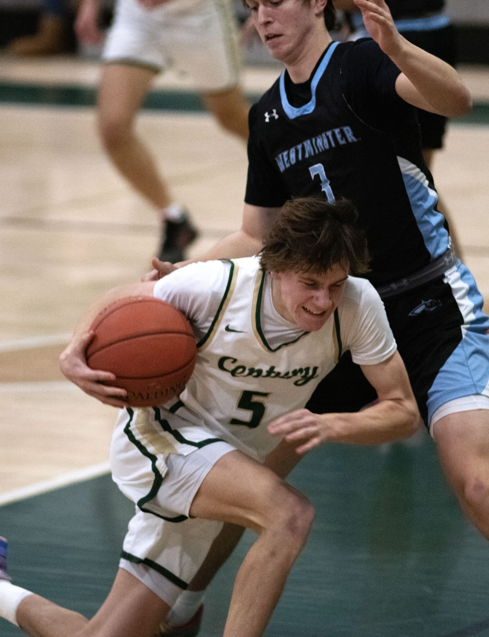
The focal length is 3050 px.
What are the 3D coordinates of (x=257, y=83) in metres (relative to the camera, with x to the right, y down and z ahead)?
(0.12, -2.12, 27.51)

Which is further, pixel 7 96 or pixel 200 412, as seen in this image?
pixel 7 96

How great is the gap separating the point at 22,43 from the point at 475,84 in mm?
6636

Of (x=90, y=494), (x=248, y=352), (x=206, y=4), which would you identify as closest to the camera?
(x=248, y=352)

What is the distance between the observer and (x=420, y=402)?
23.8ft

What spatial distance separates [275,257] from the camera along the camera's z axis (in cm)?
651

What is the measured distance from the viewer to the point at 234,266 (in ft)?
22.4

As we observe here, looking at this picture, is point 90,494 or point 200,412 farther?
point 90,494

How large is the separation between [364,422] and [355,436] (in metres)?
0.05

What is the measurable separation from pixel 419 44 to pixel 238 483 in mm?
4711

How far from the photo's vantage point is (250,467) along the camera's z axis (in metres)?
6.61

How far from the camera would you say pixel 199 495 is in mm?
6652

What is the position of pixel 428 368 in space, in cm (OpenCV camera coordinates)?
(44, 12, 723)

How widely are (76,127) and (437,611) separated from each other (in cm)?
1698

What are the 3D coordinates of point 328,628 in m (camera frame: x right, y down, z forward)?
(0.22, 0.80, 7.81)

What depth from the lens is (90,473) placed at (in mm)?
10322

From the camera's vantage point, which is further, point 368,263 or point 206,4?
point 206,4

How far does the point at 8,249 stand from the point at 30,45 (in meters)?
15.5

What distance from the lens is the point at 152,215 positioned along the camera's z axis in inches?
729

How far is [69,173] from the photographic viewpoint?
21031 mm

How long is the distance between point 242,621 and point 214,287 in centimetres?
80

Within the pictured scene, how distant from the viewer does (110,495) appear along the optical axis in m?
9.91

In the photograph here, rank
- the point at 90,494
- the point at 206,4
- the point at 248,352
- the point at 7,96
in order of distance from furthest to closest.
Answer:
the point at 7,96, the point at 206,4, the point at 90,494, the point at 248,352
